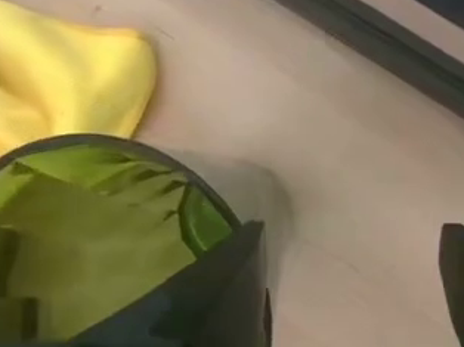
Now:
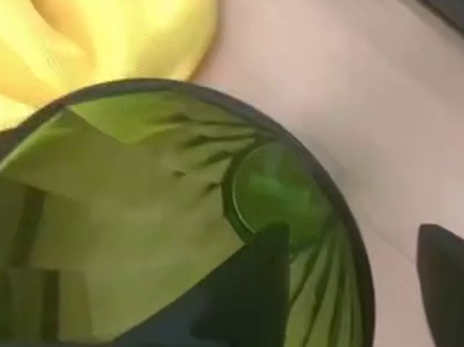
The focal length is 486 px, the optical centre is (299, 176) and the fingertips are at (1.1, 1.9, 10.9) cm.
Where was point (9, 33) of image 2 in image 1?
out of view
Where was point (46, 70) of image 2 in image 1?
[9, 135]
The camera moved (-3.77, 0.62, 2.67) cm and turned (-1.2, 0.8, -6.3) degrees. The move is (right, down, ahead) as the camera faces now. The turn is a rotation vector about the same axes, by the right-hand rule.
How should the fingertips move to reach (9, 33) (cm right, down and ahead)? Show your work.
Same point in image 1: out of view, so can't triangulate
Depth by eye ~ 23.5 cm
Right of the camera ~ -14.2 cm
Down from the camera ~ -7.0 cm
From the fingertips = (right, down, depth) - fingertips = (-14.2, -7.0, 23.5) - (1.1, 1.9, 10.9) = (-15.3, -8.9, 12.6) cm
If I closed now, would that point be between the fingertips? no
